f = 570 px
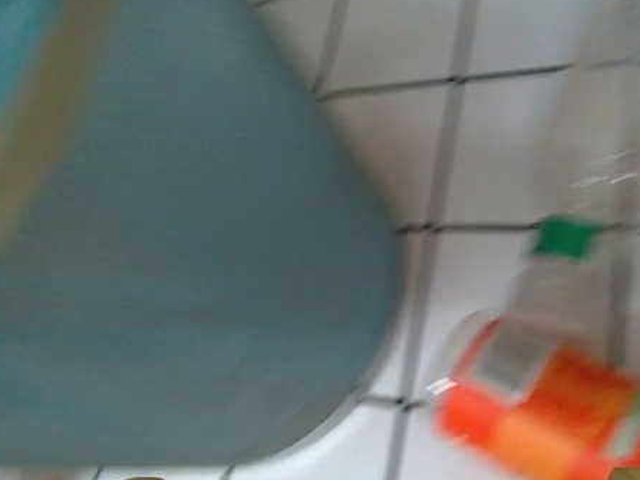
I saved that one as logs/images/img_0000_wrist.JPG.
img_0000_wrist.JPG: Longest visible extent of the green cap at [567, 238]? It comes to about 1.0 in.
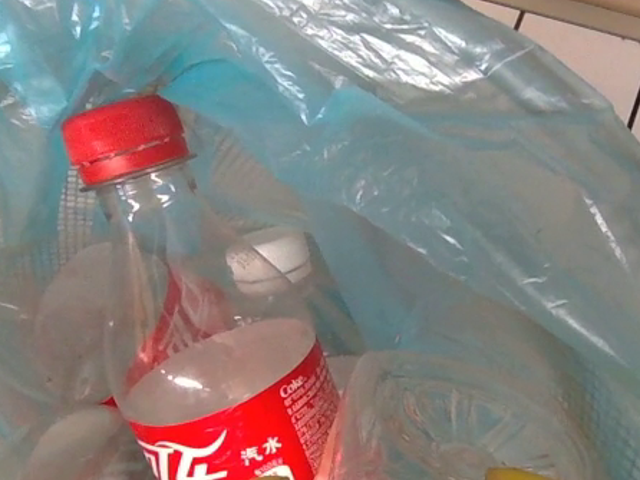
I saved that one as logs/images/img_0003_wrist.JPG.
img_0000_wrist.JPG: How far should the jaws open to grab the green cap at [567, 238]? 0.7 in wide.
